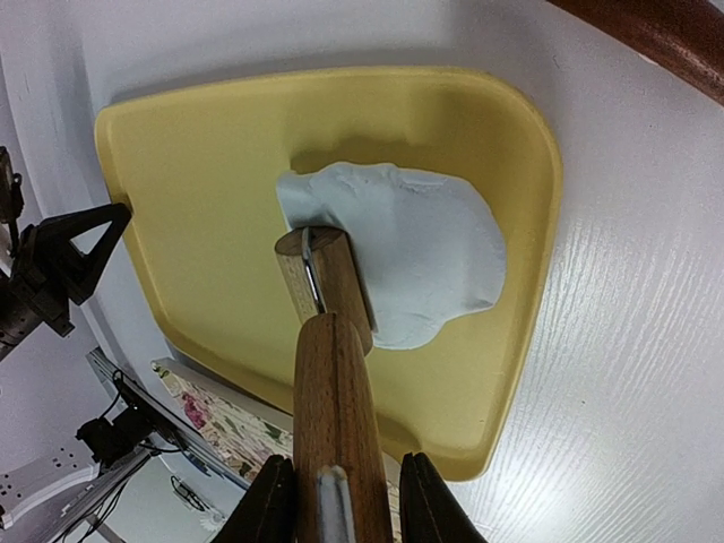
the surface at [171, 177] depth value: 0.224 meters
camera-to-surface at [694, 258] distance: 0.096 meters
the surface at [85, 84] distance from lens: 0.239 meters
